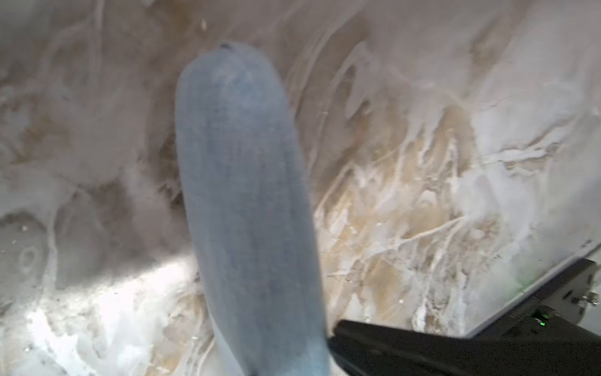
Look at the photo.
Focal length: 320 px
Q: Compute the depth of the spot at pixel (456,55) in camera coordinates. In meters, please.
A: 0.186 meters
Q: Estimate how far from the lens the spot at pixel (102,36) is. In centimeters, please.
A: 9.5 centimeters
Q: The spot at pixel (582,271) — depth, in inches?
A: 12.9 inches
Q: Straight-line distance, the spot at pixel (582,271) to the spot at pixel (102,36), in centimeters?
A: 40.4 centimeters
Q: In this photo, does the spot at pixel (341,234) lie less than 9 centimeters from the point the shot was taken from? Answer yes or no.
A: No
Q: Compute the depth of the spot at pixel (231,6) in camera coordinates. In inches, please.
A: 4.6 inches
